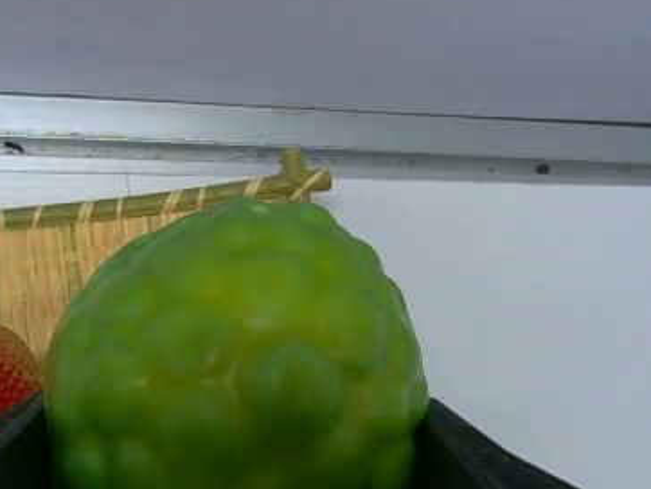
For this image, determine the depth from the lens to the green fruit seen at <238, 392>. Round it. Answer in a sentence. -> Looking through the camera, the green fruit seen at <238, 392> is about 10 centimeters away.
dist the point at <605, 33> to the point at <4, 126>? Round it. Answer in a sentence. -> The vector from the point at <605, 33> to the point at <4, 126> has a length of 25 centimeters.
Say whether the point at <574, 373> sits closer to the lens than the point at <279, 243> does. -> Nope.
